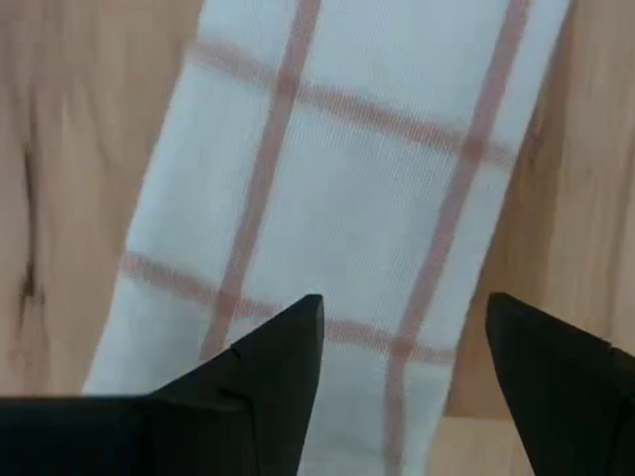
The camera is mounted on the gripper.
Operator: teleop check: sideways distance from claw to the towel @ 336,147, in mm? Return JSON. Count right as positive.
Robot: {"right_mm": -22}
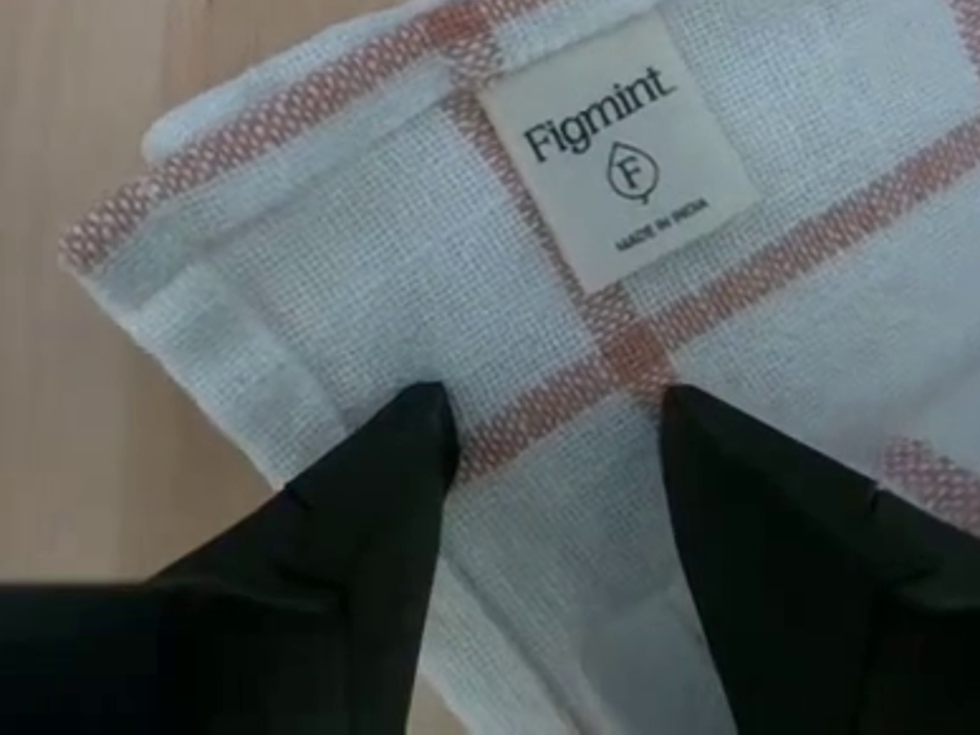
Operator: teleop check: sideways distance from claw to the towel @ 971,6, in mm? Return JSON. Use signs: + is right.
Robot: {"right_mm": 59}
